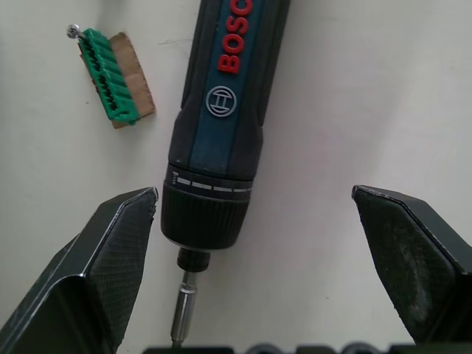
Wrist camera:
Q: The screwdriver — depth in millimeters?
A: approx. 113 millimetres
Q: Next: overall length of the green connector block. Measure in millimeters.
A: approx. 48 millimetres
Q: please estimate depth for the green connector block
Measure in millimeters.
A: approx. 137 millimetres
